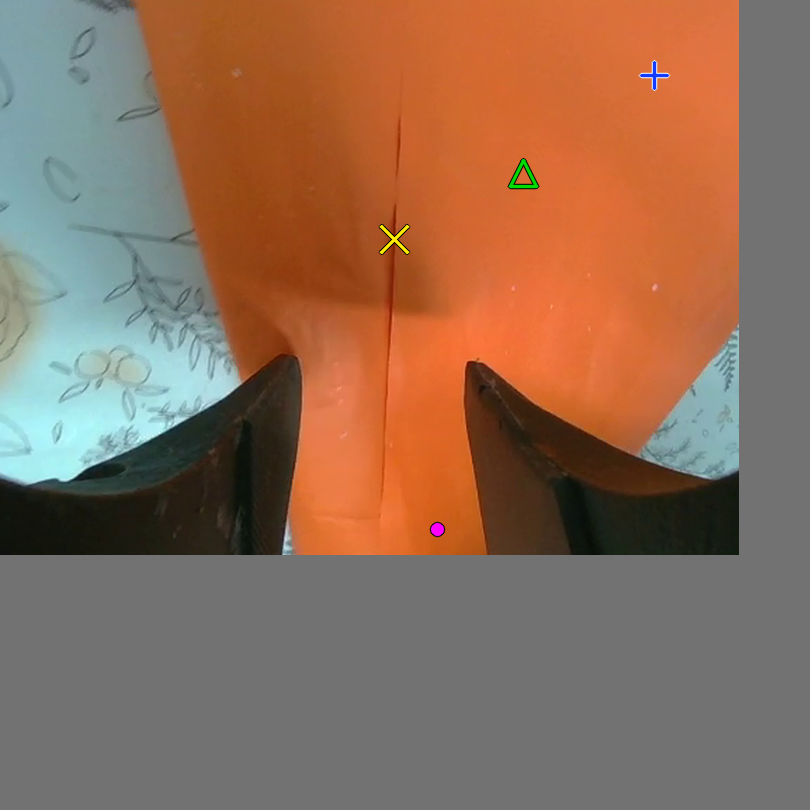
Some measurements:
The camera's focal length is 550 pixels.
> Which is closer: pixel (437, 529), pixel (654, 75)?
Pixel (654, 75)
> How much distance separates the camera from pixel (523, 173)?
7.0 inches
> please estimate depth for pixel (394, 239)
6.5 inches
